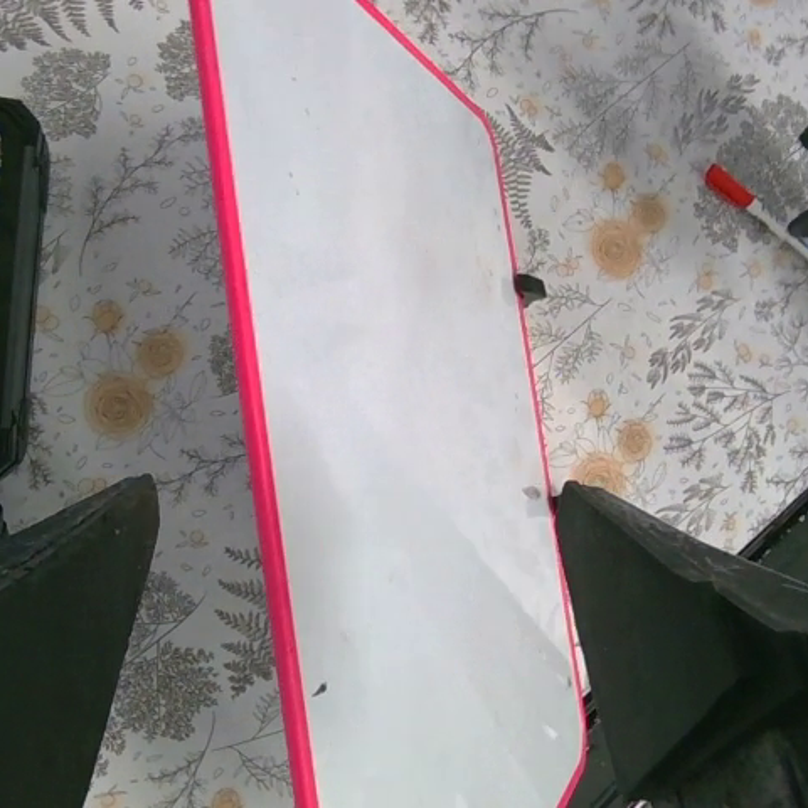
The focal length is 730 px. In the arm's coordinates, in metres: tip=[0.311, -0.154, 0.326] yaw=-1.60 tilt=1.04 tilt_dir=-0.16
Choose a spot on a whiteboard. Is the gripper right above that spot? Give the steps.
Whiteboard: pixel (431, 711)
Spot straight below the gripper: (300, 510)
Error right in the picture ≈ 0.062 m
Error up in the picture ≈ -0.076 m
Picture right, in the arm's axes = (cos(yaw), sin(yaw)) = (cos(-1.60), sin(-1.60)) = (-0.029, -1.000)
Picture up, in the arm's axes = (-sin(yaw), cos(yaw)) = (1.000, -0.029)
Move = error right × picture right + error up × picture up = 0.062 × (-0.029, -1.000) + (-0.076) × (1.000, -0.029) = (-0.078, -0.060) m
Target = tip + move = (0.311, -0.154) + (-0.078, -0.060) = (0.233, -0.214) m
Length of the move = √((-0.078)² + (-0.060)²) = 0.098 m
Lined up (within 0.02 m)? 0.098 ≥ 0.02, so no
